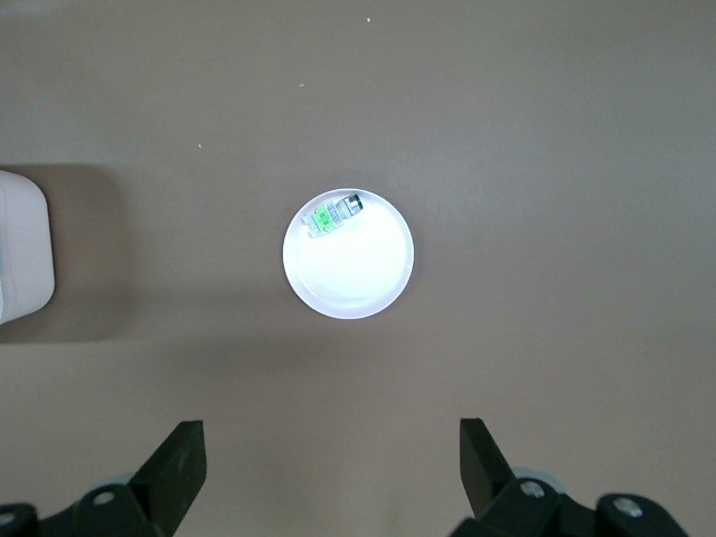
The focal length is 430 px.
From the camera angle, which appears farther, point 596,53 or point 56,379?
point 56,379

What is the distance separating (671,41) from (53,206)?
90.8 centimetres

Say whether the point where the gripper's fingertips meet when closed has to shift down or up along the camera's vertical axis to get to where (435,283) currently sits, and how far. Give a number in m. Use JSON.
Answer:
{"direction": "up", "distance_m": 0.040}

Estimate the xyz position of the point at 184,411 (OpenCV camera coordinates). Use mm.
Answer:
(-267, 213, 651)

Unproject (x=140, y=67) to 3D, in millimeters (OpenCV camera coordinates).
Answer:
(-307, -283, 599)

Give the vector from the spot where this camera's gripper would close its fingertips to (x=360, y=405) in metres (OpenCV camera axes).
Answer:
(0.011, 0.144, 0.489)

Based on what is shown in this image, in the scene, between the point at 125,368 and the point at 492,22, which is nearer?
the point at 492,22

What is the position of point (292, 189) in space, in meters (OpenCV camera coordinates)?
(-0.097, -0.115, 0.618)

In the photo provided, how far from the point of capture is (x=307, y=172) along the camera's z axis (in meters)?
0.616

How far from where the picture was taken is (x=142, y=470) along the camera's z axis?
0.385 feet

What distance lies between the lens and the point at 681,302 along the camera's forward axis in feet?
2.100

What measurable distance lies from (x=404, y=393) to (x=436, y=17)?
0.540 meters

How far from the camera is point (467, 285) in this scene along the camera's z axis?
63.5cm

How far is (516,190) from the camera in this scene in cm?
62.1

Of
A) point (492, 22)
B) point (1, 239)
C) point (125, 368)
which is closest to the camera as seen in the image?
point (1, 239)

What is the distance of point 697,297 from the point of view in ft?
2.097

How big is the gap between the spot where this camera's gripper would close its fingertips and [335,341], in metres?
0.481

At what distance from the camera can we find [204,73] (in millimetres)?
600

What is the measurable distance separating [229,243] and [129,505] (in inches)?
21.64

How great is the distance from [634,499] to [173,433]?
0.429 ft

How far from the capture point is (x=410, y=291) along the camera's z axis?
635 mm

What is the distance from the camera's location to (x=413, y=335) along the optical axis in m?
0.642

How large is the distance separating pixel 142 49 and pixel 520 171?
0.558m

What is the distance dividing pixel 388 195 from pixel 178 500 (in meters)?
0.531

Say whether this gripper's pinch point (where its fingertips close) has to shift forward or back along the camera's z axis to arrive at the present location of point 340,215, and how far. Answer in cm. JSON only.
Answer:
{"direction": "forward", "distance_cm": 43.0}

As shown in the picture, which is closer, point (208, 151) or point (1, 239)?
point (1, 239)

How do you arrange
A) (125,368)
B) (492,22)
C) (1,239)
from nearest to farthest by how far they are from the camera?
1. (1,239)
2. (492,22)
3. (125,368)
